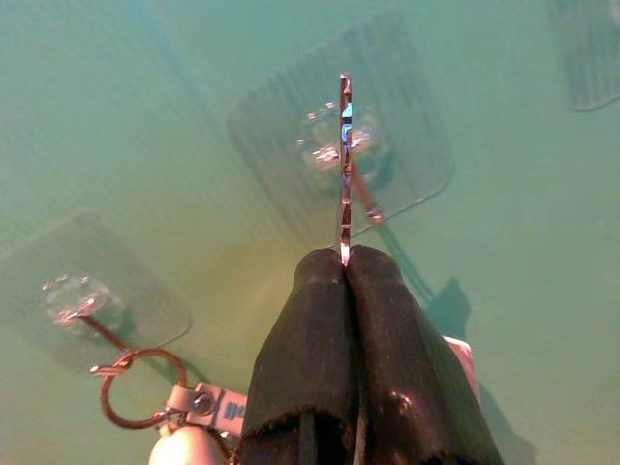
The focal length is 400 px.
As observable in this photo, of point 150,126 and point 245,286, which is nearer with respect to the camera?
point 150,126

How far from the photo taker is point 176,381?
155 millimetres

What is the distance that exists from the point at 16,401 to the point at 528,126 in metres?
0.21

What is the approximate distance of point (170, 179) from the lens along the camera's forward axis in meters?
0.11

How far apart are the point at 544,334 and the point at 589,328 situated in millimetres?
19

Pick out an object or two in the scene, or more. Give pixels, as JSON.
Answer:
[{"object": "clear hook", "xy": [338, 151]}]

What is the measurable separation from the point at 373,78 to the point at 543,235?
0.08 meters

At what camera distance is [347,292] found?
0.08m

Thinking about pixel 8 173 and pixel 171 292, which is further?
pixel 171 292

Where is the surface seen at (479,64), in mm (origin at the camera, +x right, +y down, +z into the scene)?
(44, -45, 105)

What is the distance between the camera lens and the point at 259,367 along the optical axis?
0.218 feet

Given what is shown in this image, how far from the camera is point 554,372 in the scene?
0.587 feet

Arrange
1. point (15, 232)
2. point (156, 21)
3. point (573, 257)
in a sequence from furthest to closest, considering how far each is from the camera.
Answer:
point (573, 257) > point (15, 232) > point (156, 21)

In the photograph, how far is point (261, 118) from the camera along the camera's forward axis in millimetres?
108

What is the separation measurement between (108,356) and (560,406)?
0.21 metres

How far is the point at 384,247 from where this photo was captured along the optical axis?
134 millimetres

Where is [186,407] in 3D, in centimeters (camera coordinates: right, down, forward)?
(-4.5, 6.1, 13.8)

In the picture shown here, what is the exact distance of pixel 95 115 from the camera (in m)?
0.10
